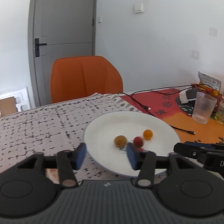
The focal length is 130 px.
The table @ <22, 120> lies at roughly 0.34 meters from the camera.
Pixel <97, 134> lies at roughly 0.28 meters from the camera.
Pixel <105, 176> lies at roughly 0.21 meters from the camera.
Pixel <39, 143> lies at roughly 0.26 meters from the camera.
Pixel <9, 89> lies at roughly 1.19 meters from the camera.
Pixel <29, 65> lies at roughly 1.23 meters from the camera.
